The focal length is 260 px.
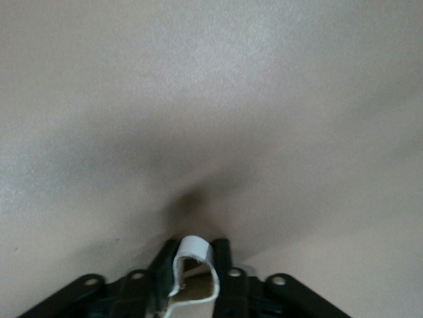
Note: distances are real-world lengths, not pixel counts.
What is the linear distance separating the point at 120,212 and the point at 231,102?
8.6cm

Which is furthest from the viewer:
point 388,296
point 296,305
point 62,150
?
point 388,296

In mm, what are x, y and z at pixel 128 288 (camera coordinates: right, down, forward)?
(-35, 53, 105)

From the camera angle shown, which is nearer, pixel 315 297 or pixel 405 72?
pixel 315 297

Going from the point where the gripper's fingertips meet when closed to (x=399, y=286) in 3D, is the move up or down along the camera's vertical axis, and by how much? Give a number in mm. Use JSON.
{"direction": "down", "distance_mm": 22}

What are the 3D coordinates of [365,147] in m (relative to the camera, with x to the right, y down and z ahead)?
(0.086, -0.007, 0.143)

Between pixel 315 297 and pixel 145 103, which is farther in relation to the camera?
pixel 145 103

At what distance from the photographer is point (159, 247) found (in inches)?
5.95

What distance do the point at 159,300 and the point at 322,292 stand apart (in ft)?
0.351

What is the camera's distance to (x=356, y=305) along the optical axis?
0.545ft

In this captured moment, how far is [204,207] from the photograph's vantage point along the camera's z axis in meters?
0.147

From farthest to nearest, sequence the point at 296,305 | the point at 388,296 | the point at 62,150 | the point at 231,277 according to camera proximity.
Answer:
the point at 388,296 → the point at 62,150 → the point at 231,277 → the point at 296,305

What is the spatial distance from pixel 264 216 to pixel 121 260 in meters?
0.088

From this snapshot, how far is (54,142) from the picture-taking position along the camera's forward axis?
0.133m

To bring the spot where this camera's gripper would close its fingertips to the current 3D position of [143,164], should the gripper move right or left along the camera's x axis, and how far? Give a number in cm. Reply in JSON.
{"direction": "left", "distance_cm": 2.7}

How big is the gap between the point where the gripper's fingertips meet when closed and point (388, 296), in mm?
129

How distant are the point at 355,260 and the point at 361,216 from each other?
0.029m

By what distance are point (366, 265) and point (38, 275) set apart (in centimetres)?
20.0

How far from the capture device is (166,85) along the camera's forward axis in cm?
13.1

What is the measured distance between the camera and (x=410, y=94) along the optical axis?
0.450 feet

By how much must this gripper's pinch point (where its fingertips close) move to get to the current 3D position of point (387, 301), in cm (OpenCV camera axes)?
(12.5, 3.3, 0.3)

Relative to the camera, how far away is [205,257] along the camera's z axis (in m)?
0.135

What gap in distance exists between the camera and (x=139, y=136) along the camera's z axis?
0.444 feet

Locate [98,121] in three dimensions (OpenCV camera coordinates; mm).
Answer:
(-59, -20, 132)

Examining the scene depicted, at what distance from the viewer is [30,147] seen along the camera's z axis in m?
0.133

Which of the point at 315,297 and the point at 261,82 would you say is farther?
the point at 261,82

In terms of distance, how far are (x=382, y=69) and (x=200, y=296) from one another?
15.8 centimetres
